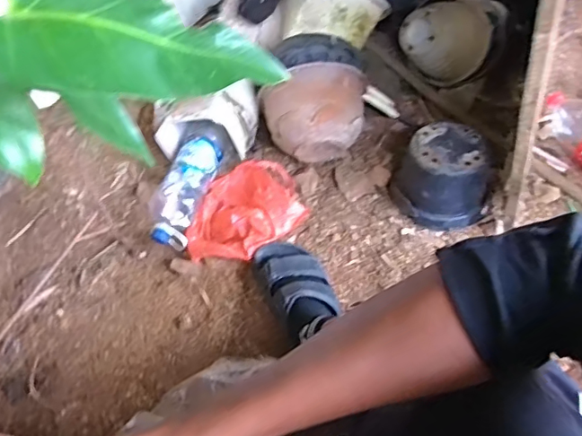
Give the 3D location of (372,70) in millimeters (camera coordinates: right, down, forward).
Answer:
(186, -338, 1177)

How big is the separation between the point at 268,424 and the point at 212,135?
779 mm

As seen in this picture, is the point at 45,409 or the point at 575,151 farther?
the point at 575,151

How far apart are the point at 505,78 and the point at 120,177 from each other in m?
0.843

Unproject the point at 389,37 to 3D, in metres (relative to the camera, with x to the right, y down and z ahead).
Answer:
(0.216, -0.398, 1.130)

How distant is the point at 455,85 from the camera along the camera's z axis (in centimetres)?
116.7

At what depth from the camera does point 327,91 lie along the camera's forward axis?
933 millimetres

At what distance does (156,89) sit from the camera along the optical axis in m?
0.344

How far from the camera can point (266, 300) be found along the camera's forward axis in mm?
904

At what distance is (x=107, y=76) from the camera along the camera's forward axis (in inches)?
12.88

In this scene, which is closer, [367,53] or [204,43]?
[204,43]

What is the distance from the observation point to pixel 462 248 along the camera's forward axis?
31.6 cm

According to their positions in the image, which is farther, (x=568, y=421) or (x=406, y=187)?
(x=406, y=187)

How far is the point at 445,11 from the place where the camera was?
1.075 m

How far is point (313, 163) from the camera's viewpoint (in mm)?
1051

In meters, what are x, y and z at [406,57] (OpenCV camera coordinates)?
(0.257, -0.357, 1.143)

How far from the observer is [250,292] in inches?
35.85

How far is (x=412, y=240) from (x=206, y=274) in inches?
14.89

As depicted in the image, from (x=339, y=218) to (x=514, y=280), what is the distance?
27.53 inches

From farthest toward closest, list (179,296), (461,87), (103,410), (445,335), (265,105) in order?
1. (461,87)
2. (265,105)
3. (179,296)
4. (103,410)
5. (445,335)

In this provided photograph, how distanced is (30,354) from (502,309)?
0.825 m

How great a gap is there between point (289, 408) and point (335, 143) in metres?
0.716

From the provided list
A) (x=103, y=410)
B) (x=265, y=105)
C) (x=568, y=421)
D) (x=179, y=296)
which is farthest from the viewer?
(x=265, y=105)
